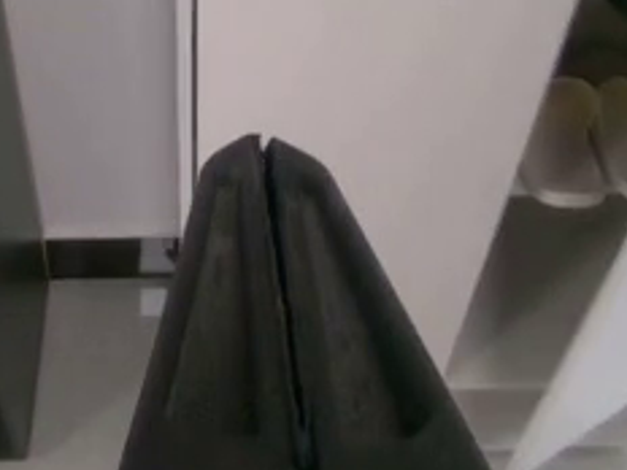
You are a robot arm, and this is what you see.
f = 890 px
Need depth of the spot at (155, 12) from the camera. Report lengths in millimetres. Reply in plain English.
It's 830 mm away.
Can you tell me which is farther away, the spot at (449, 333) or the spot at (382, 93)? Reply in plain English.
The spot at (449, 333) is further.
Please report the distance between the lens and the spot at (528, 363). Report lengths in millimetres. Reply in plain English.
The depth is 902 mm.
I need to know which is nearer the camera, the spot at (522, 63) or the spot at (98, 66). Reply in plain English.
The spot at (522, 63) is in front.
